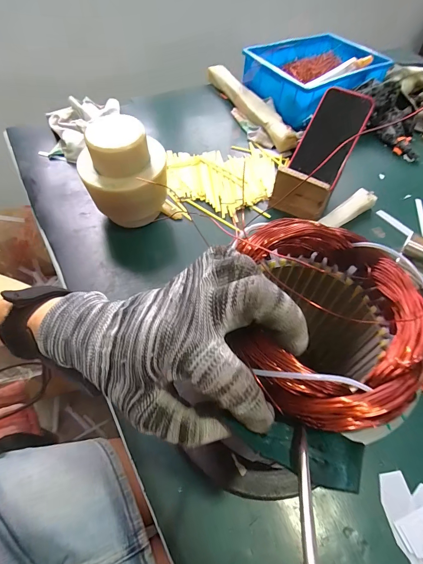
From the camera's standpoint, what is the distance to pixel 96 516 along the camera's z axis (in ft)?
1.268

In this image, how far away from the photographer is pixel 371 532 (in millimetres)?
265

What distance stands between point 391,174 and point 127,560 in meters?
0.715

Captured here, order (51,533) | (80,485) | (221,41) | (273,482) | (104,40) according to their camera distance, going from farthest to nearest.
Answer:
(221,41) → (104,40) → (80,485) → (51,533) → (273,482)

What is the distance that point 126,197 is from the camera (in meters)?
0.387

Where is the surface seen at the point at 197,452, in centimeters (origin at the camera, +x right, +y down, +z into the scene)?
(-1.3, 15.6, 28.4)

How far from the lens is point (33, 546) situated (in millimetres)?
357

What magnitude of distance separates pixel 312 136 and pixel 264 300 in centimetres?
55.0

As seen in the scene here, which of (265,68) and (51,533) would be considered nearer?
(51,533)

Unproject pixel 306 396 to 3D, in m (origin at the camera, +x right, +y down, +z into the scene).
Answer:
(0.050, 0.061, 0.165)

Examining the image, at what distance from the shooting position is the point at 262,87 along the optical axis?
65.3 cm

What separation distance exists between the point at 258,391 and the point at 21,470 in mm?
422

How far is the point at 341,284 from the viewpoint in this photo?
0.308 metres

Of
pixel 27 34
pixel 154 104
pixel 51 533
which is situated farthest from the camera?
pixel 27 34

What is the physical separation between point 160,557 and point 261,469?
30.1 cm

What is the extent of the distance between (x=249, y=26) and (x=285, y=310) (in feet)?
5.463

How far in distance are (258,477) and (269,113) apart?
0.611 metres

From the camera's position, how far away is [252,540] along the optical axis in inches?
10.47

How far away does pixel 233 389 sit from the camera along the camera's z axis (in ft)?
0.469

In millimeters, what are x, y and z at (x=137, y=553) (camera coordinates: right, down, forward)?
(-90, 333, 382)

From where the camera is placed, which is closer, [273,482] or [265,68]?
[273,482]

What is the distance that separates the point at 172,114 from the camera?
725mm

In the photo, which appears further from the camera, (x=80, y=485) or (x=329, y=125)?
(x=329, y=125)
